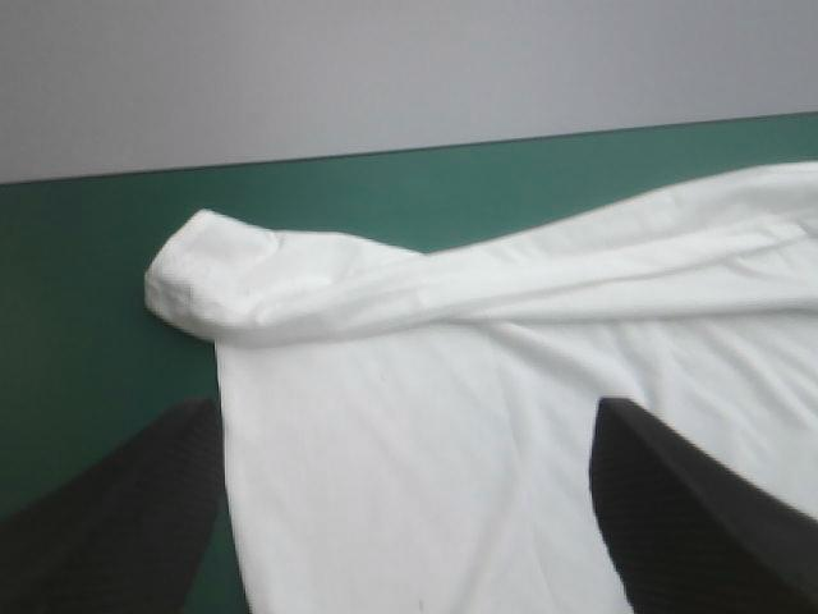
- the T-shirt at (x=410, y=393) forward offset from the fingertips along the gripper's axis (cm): 21.8
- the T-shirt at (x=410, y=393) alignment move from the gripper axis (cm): right: 0.4 and down: 12.2
